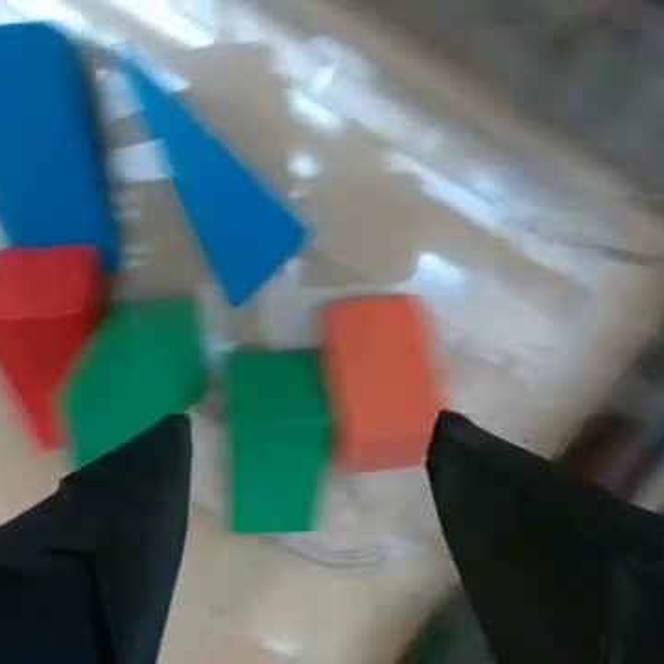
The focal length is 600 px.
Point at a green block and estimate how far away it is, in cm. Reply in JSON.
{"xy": [277, 397], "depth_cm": 16.9}
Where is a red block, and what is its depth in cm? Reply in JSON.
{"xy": [39, 305], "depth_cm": 15.2}
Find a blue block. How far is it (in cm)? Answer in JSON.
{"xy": [10, 71], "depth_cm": 13.4}
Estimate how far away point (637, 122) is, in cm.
15.3
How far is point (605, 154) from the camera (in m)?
0.17
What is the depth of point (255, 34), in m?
0.16
